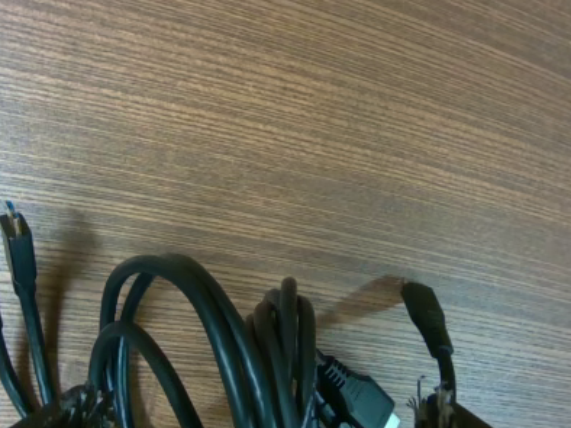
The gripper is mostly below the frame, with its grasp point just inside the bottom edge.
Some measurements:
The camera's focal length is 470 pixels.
Operator: How far the fingers are from the black plug at pixel column 360, row 401? In centimeters, please. Roughly is fine.
Robot: 13
